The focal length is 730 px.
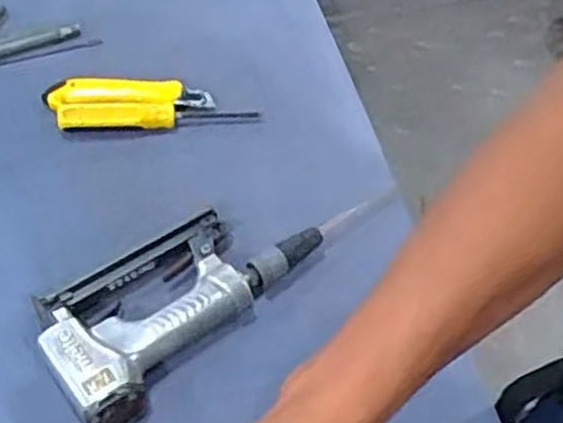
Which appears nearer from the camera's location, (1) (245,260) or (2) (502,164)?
(2) (502,164)

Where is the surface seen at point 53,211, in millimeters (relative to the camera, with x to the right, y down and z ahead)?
(-212, 0, 666)

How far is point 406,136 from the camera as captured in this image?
5.724ft

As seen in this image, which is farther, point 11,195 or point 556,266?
point 11,195

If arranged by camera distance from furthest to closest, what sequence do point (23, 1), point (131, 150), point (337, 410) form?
point (23, 1) → point (131, 150) → point (337, 410)

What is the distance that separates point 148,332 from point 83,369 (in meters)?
0.060

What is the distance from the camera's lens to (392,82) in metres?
1.883

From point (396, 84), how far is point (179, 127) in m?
1.223

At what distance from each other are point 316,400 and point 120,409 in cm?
21.8

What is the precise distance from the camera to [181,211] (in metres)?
0.654

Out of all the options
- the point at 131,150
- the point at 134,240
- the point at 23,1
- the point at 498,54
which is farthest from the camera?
the point at 498,54

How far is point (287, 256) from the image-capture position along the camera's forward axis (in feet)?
2.073

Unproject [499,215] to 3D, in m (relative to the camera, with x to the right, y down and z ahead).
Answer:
(0.103, 0.003, 0.361)

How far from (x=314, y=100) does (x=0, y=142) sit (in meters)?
0.327

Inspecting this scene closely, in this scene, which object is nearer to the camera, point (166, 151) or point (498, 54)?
point (166, 151)

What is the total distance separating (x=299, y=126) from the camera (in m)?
0.777

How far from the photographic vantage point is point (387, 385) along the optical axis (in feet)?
1.160

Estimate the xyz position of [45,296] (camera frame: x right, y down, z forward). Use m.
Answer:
(-0.193, 0.069, 0.580)

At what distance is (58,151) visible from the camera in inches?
27.85

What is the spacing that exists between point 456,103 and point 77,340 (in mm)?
1432

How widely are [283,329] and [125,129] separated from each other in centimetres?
26.2

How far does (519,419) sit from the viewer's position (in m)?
0.527

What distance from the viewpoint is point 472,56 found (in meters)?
1.899
